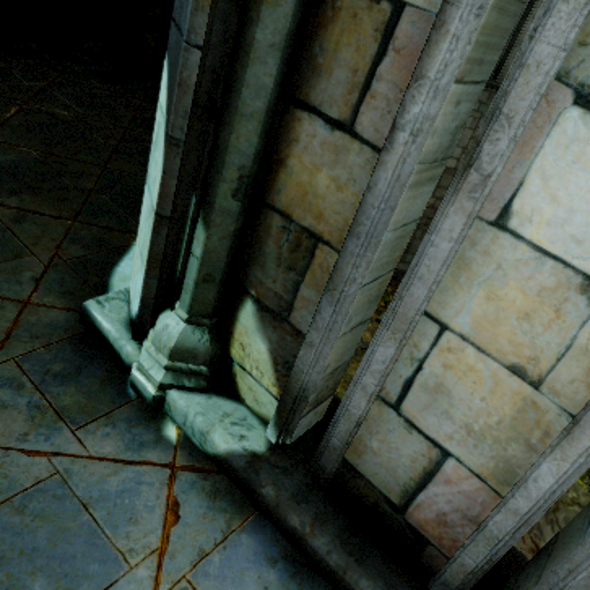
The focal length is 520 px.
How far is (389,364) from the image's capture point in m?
1.99

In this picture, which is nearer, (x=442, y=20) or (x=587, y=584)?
(x=442, y=20)

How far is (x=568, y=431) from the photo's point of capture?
163cm

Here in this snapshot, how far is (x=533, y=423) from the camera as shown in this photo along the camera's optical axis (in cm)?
173

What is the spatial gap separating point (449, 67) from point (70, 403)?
2.23m

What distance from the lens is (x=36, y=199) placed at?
151 inches

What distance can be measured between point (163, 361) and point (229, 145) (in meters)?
1.14

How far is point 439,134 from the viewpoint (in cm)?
171

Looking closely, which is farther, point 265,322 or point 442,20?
point 265,322

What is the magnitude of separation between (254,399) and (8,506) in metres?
1.10

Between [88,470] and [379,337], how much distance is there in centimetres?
141

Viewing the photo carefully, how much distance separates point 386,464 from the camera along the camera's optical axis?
2204 mm

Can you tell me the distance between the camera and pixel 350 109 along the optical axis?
1803 millimetres

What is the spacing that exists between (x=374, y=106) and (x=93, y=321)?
196 cm

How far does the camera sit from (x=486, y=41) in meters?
1.56

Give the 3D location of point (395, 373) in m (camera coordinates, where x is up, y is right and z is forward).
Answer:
(-0.30, 0.40, 2.03)

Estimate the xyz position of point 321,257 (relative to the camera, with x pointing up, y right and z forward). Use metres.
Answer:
(0.16, 0.11, 2.09)

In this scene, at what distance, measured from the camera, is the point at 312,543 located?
2.25 metres

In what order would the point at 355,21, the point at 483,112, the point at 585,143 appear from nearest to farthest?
the point at 585,143
the point at 355,21
the point at 483,112

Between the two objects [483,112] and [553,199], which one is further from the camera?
[483,112]

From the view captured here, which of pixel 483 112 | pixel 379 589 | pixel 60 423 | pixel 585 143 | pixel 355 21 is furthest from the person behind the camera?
pixel 483 112

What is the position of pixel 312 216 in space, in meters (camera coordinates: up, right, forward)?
(0.32, 0.08, 2.05)

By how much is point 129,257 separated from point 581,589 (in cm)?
306
